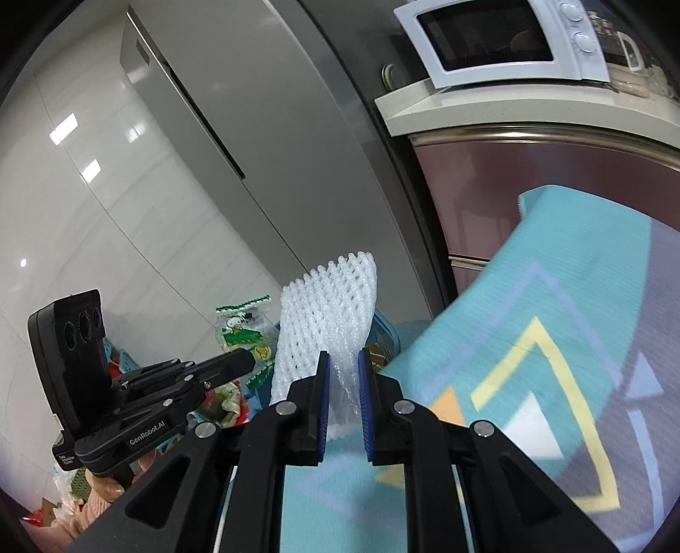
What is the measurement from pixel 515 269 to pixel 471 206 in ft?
1.192

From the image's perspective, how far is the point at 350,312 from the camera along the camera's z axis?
5.47 inches

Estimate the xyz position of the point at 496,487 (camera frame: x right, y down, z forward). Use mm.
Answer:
(37, 46, 41)

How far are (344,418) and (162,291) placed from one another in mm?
1192

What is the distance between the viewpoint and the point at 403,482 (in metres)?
0.118

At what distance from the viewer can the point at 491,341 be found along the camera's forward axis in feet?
0.494

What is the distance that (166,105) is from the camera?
61.7cm

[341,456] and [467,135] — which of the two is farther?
[467,135]

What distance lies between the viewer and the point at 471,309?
175 mm

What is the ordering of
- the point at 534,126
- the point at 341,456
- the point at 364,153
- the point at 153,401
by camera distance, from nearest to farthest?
1. the point at 153,401
2. the point at 341,456
3. the point at 534,126
4. the point at 364,153

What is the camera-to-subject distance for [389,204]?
1.661ft

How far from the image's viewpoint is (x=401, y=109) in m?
0.431

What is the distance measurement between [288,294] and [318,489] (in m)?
0.142

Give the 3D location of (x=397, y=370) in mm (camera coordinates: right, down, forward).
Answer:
(39, 53, 174)

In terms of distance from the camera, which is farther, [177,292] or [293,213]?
[177,292]

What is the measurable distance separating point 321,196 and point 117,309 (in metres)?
1.023

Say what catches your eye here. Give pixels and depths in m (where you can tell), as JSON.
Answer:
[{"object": "white foam fruit net", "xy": [327, 315]}, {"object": "snack wrapper", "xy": [242, 328], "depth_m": 0.202}]

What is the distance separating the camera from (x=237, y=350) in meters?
0.174
